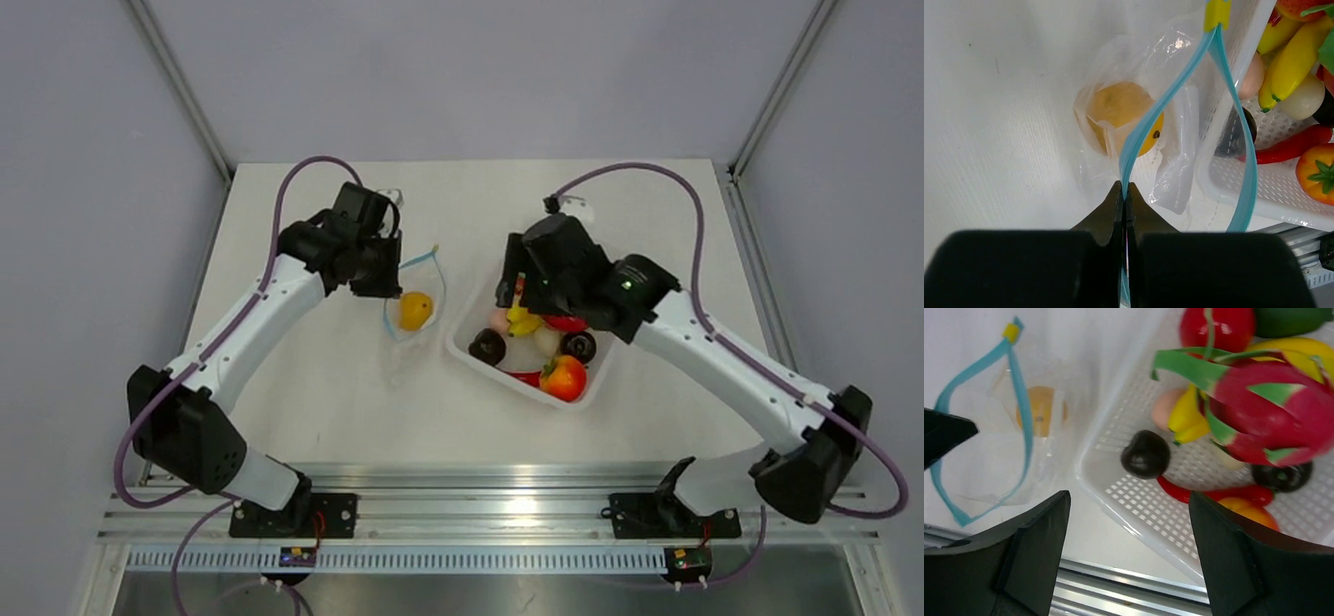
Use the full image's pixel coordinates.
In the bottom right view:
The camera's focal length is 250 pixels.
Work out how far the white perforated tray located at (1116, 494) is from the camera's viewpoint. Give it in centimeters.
approximately 31.1 cm
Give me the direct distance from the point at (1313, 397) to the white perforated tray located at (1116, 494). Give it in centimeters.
approximately 21.8 cm
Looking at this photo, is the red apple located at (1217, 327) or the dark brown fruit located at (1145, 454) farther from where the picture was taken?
the dark brown fruit
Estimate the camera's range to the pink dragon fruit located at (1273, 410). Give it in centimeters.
approximately 19.0 cm
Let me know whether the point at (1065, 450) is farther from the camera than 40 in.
no
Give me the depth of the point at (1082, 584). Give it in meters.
approximately 0.444 m
